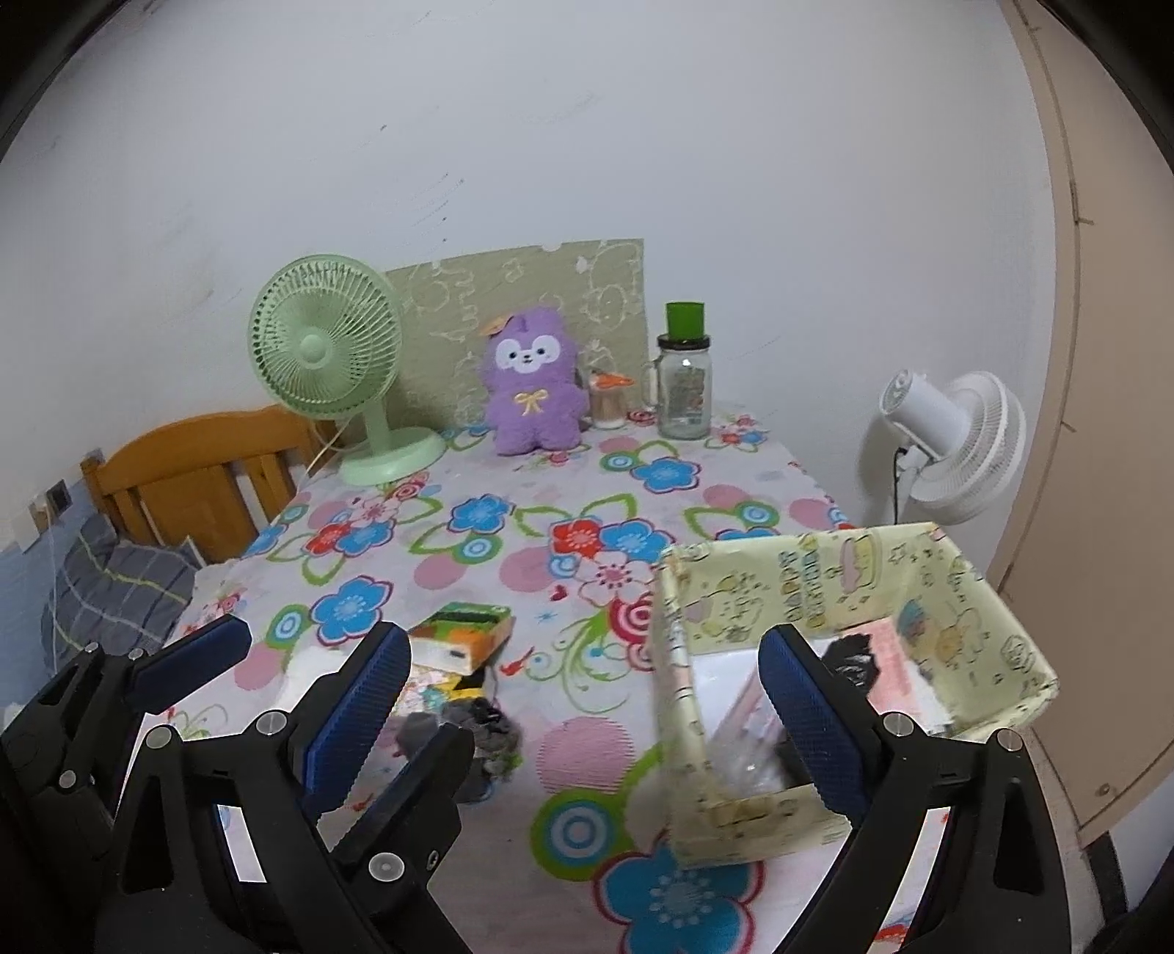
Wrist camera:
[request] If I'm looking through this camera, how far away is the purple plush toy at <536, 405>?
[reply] About 593 millimeters
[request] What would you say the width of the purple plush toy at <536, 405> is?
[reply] About 127 millimeters
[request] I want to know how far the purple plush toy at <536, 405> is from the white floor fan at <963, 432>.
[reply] About 695 millimeters
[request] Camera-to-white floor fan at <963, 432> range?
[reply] About 545 millimeters
